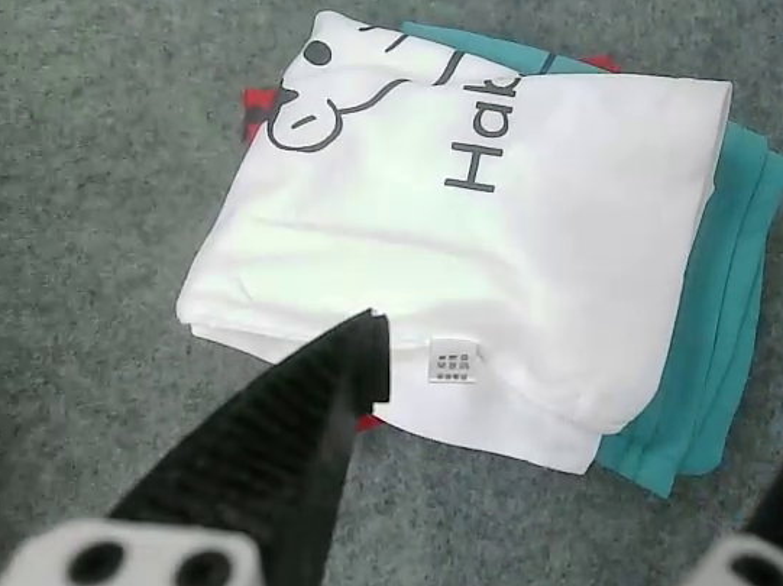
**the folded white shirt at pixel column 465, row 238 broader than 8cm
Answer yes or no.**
Yes.

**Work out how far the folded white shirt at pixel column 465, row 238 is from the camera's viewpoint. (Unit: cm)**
21.5

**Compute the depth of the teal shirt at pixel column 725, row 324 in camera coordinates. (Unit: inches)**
9.2

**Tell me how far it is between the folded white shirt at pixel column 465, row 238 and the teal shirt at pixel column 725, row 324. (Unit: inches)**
3.9

